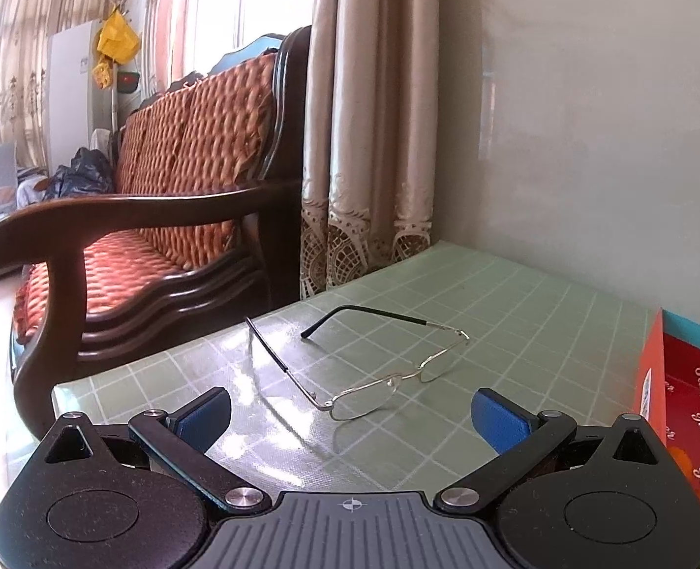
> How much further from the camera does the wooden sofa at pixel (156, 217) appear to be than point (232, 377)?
~9.4 inches.
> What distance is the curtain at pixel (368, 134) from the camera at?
~21.2 inches.
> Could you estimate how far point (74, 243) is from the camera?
~16.2 inches.
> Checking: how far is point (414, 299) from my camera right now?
~14.9 inches.
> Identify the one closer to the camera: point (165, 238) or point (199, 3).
Point (165, 238).
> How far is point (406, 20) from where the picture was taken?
~18.7 inches.
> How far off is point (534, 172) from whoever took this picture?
~19.4 inches.
